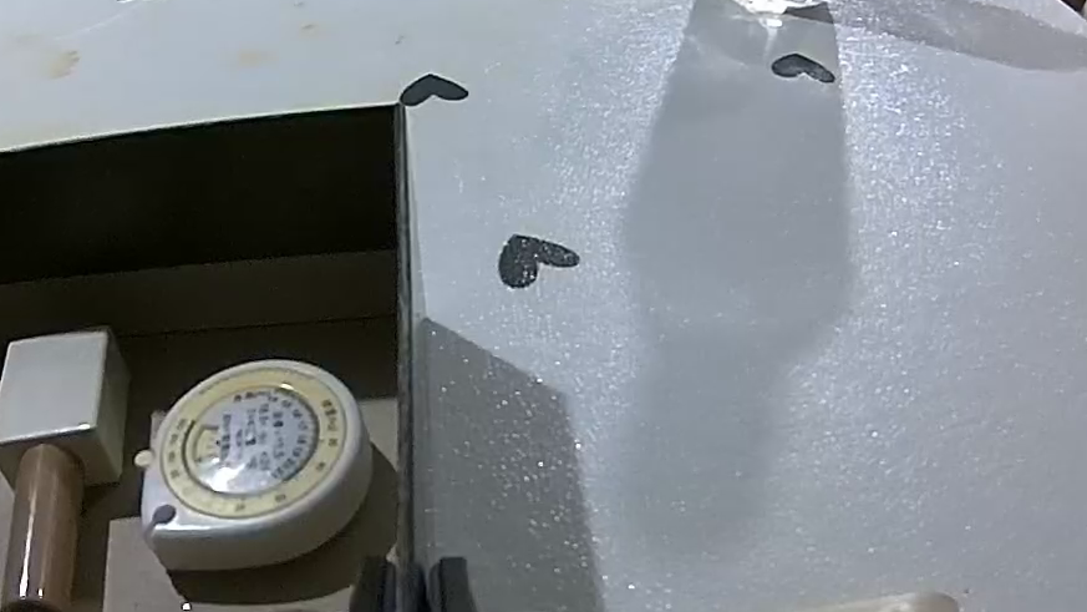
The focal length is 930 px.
When the round tape measure is pulled away from the metal-headed stamp, which side of the round tape measure goes first, right or left? Format: JSON
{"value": "right"}
Would denying that the round tape measure is to the right of the metal-headed stamp be a mistake? Format: JSON
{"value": "yes"}
